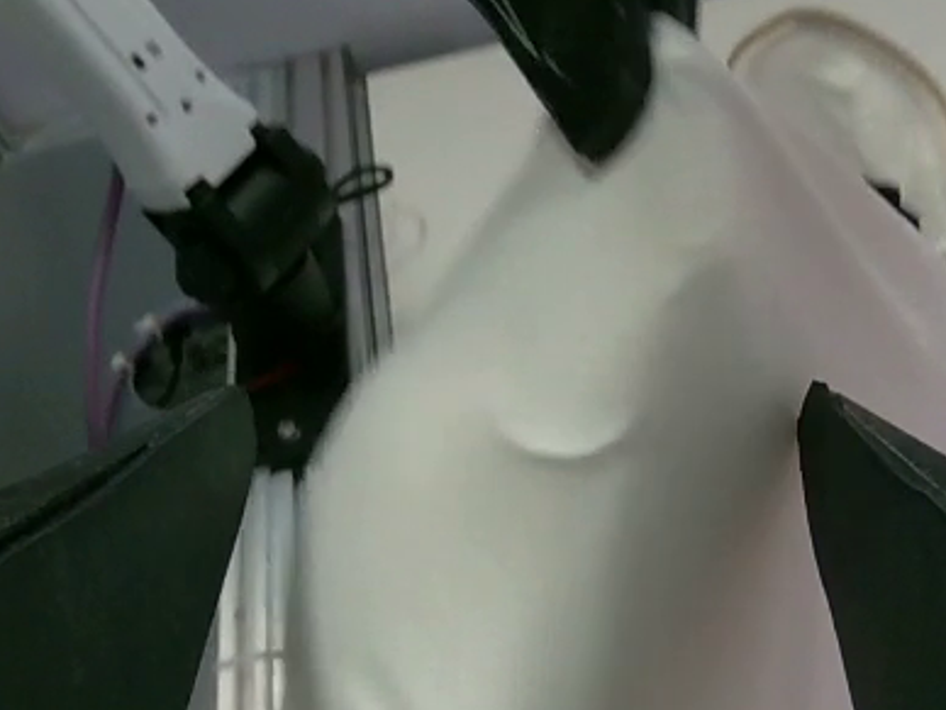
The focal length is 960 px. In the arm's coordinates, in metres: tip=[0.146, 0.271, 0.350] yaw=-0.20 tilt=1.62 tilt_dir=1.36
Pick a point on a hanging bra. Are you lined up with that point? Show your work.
Hanging bra: at (610, 516)
Spot straight below the gripper: (522, 409)
Gap right in the image ≈ 0.013 m
Gap up in the image ≈ -0.025 m
Image right, in the arm's axes = (cos(yaw), sin(yaw)) = (cos(-0.20), sin(-0.20)) = (0.980, -0.199)
Image up, in the arm's axes = (-sin(yaw), cos(yaw)) = (0.199, 0.980)
Move = gap right × image right + gap up × image up = 0.013 × (0.980, -0.199) + (-0.025) × (0.199, 0.980) = (0.008, -0.027) m
New position = tip + move = (0.146, 0.271) + (0.008, -0.027) = (0.154, 0.244) m
Distance to move = √(0.008² + (-0.027)²) = 0.028 m
Lined up (within 0.02 m)? 0.028 ≥ 0.02, so no
